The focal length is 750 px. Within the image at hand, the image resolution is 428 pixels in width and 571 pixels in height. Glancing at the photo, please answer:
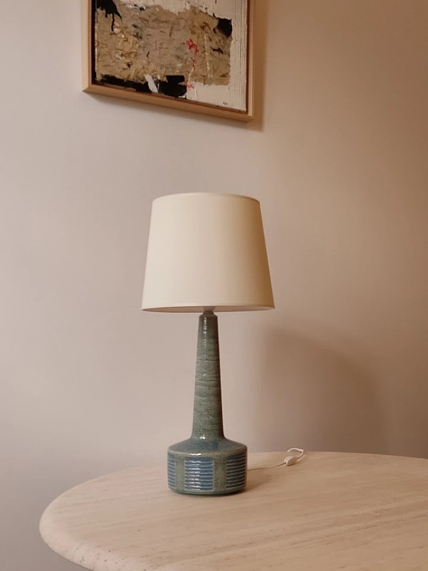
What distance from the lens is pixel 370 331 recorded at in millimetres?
2348

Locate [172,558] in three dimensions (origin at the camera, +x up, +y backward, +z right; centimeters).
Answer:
(-39, -105, -6)

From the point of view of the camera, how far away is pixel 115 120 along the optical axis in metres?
1.93

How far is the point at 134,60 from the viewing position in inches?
75.9

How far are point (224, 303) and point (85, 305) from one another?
1.97ft

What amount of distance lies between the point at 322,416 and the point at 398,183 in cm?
81

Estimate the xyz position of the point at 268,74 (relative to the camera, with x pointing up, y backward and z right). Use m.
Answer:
(0.60, -2.18, 0.16)

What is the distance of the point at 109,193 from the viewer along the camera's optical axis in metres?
1.91

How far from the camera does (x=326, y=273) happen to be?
226cm

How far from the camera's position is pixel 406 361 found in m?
2.42

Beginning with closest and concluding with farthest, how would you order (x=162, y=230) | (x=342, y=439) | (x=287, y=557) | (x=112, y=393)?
(x=287, y=557), (x=162, y=230), (x=112, y=393), (x=342, y=439)

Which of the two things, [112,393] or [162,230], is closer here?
[162,230]

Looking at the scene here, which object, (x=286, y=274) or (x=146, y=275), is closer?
(x=146, y=275)

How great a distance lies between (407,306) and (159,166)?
0.98 m

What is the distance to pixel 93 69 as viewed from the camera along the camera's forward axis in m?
1.87

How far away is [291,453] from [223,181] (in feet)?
2.51

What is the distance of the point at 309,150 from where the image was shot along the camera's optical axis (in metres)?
2.25

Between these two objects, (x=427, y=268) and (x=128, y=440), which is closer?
(x=128, y=440)

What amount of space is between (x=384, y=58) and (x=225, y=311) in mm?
1048

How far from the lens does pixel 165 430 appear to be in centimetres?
196

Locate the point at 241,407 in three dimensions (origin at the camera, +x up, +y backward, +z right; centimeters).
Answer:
(-34, -208, 8)

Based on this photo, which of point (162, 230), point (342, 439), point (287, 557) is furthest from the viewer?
point (342, 439)

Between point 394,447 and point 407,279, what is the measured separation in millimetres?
556
